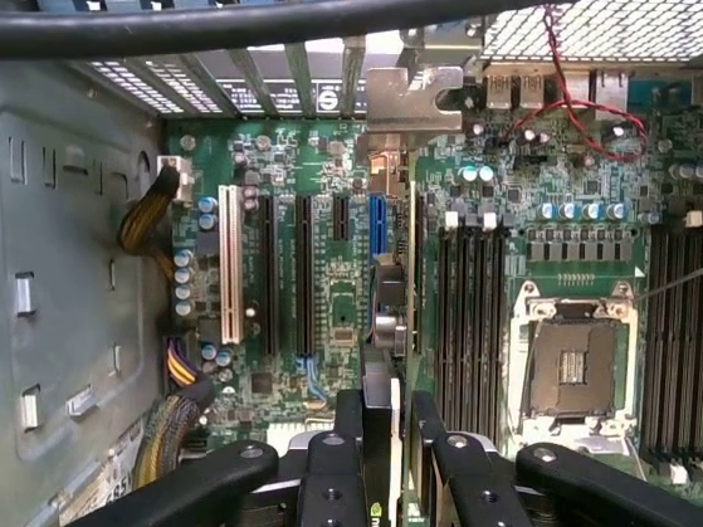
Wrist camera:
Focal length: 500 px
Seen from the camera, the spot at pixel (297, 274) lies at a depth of 28 centimetres.
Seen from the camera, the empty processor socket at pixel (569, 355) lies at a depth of 29 centimetres.
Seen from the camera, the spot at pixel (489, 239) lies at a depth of 28 centimetres.
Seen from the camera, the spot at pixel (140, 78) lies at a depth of 20 centimetres.
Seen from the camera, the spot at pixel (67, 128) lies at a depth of 18 centimetres.
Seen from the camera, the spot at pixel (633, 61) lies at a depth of 24 centimetres.
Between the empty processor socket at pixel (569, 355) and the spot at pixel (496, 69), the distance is 17 centimetres.
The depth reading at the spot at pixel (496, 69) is 25 centimetres.
